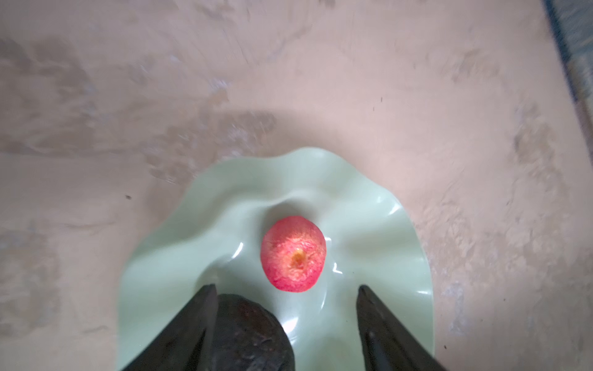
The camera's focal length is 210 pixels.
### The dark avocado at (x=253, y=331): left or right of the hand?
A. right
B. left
B

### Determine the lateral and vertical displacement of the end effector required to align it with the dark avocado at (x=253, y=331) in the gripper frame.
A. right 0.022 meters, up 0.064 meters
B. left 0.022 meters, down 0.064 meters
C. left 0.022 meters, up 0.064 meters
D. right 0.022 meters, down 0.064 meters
B

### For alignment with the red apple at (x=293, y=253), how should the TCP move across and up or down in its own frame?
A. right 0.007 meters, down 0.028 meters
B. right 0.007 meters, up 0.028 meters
A

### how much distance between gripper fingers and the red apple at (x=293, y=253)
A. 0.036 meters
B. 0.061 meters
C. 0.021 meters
B

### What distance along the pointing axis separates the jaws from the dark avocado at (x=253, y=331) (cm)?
2.3 centimeters

